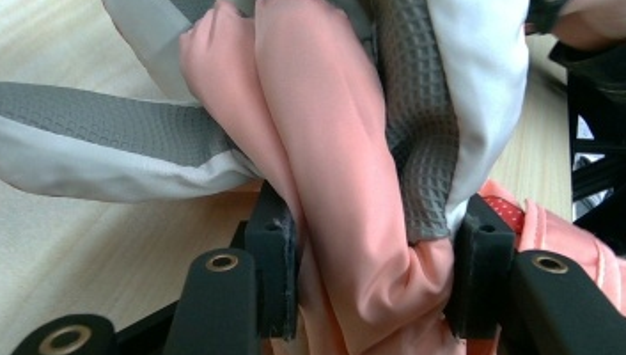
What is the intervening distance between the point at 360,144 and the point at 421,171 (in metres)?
0.01

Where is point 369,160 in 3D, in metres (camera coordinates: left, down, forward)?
(-0.011, -0.003, 0.073)

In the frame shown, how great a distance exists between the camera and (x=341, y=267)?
76 millimetres

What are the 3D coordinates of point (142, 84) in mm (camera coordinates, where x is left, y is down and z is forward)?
(66, -36, 152)

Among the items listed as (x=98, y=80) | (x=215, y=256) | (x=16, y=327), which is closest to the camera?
(x=215, y=256)

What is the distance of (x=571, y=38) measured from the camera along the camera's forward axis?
220mm

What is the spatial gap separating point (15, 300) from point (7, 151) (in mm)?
63

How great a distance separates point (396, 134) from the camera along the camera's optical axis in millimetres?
77

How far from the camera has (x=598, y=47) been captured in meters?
0.22

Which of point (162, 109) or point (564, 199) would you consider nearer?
point (162, 109)

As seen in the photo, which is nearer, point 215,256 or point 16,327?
point 215,256

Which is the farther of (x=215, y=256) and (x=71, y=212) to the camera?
(x=71, y=212)

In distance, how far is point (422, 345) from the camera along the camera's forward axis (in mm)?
80

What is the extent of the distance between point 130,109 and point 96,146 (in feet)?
0.04

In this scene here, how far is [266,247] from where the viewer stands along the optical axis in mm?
75

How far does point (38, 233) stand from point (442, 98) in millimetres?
121

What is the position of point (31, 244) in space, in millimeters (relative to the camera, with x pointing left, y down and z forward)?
(83, 20, 116)

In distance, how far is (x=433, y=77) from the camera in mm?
69

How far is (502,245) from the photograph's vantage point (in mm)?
74

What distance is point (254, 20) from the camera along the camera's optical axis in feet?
0.26

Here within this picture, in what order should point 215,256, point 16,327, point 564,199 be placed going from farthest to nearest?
point 564,199 → point 16,327 → point 215,256

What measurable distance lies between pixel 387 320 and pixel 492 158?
38mm

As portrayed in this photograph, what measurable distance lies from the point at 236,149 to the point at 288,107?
20 mm
